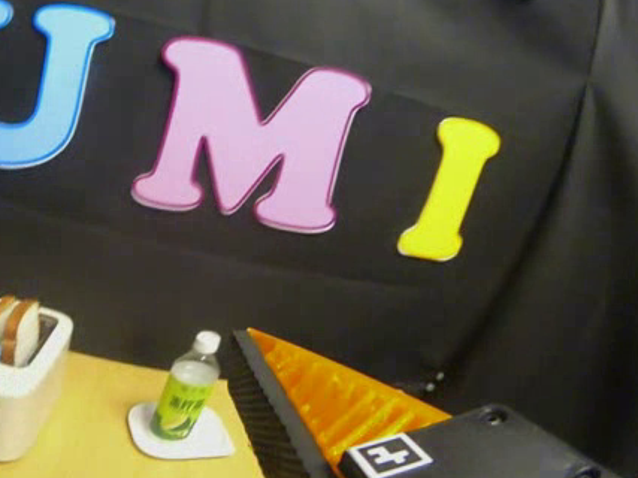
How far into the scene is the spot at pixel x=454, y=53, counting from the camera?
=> 81.7 cm.
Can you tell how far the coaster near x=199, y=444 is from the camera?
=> 62.8 cm.
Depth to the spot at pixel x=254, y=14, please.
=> 69.0 cm.
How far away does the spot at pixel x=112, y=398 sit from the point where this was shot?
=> 68.3 cm.
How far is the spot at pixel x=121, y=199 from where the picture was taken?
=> 73.9 cm.
